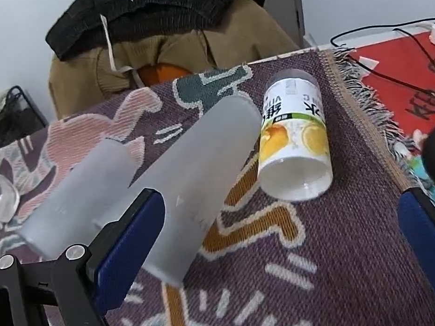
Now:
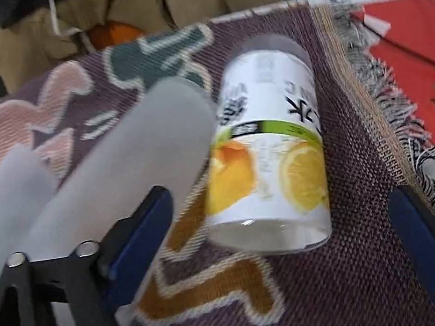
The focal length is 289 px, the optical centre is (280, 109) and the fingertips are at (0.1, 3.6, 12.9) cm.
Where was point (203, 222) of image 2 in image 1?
[252, 185]
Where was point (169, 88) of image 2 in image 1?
[231, 101]
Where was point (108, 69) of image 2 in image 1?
[175, 94]
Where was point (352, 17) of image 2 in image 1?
[349, 58]
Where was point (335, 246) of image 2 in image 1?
[338, 196]
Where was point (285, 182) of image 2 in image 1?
[304, 140]
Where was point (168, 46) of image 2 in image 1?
[220, 79]
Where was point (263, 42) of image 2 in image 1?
[287, 73]
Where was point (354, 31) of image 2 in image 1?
[350, 67]
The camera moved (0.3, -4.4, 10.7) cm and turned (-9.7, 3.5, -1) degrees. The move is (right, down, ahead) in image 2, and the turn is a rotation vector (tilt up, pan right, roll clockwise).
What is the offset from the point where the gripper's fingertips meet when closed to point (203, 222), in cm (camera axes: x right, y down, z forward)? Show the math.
Match in image 1: (252, 185)
Lens distortion: large, but it has little effect on this depth
Corrected for the turn = (252, 185) rotated by (9.7, -3.5, 1) degrees = (234, 134)
Parallax in y = 134 − 222 = -88 px
Pixels from centre = 134 − 109 = 25 px
Depth = (focal length × move down − pixels from centre × move ahead) ÷ parallax = (289 × (-4.4) − 25 × 10.7) ÷ (-88) = (-1271.6 − 267.5) ÷ (-88) = -1539.1 ÷ (-88) = 17.5 cm
Right of the camera ≈ -5.0 cm
Down from the camera ≈ 7.5 cm
Offset = (right, down, depth) − fingertips = (-5.0, 7.5, 17.5) − (0.1, 3.6, 12.9) = (-5.1, 3.9, 4.6) cm
Would closing now pinch that exact spot? no
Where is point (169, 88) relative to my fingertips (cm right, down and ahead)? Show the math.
Match in image 1: (231, 101)
Lens distortion: too large to triangulate
Depth ≈ 17.2 cm
Right of the camera ≈ -7.0 cm
Down from the camera ≈ -1.3 cm
Offset = (right, down, depth) − fingertips = (-7.0, -1.3, 17.2) − (0.1, 3.6, 12.9) = (-7.1, -4.9, 4.3) cm
Would closing now pinch that exact spot? no
